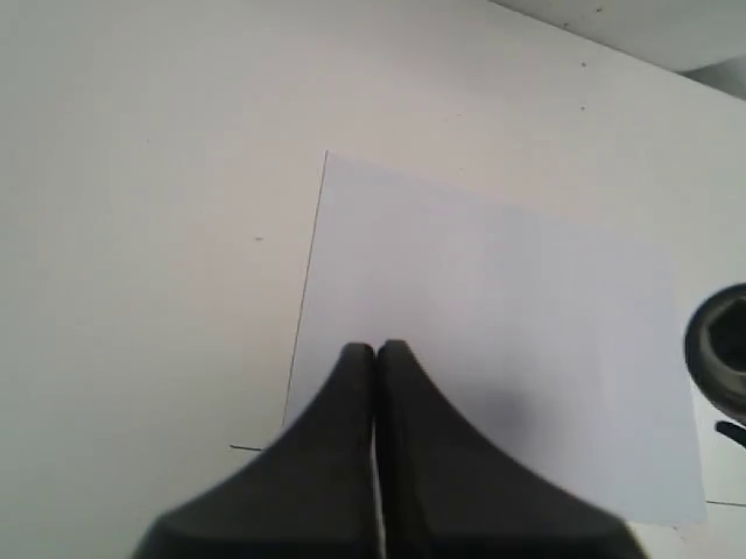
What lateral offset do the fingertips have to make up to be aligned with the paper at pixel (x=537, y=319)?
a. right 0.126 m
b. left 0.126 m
a
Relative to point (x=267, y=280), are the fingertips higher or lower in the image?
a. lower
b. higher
a
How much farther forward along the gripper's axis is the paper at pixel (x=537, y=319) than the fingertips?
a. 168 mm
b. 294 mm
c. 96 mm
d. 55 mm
b
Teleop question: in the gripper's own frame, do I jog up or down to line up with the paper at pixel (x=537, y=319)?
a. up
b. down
b
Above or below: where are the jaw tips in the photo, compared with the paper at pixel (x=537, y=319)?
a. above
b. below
b
